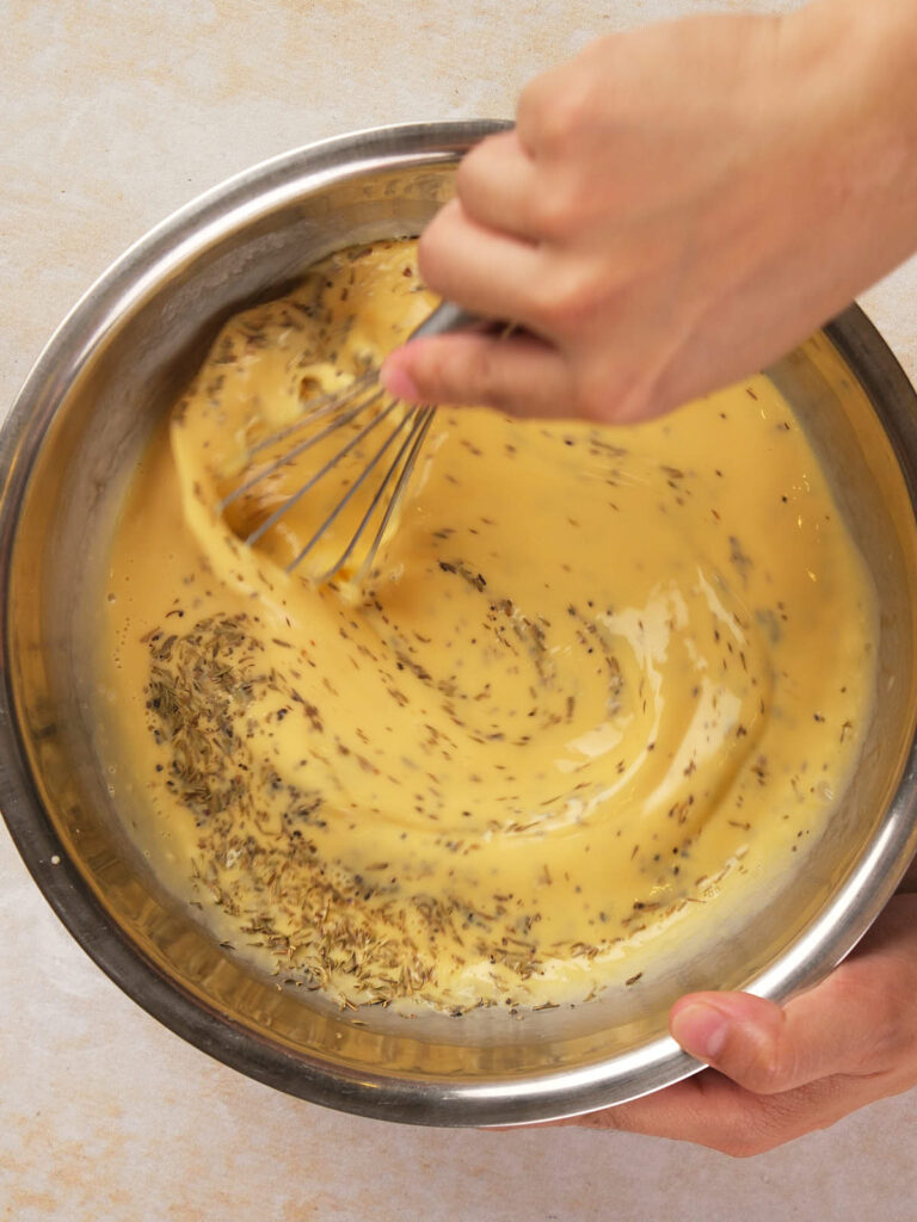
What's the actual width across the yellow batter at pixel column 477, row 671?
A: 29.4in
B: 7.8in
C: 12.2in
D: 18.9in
B: 7.8in
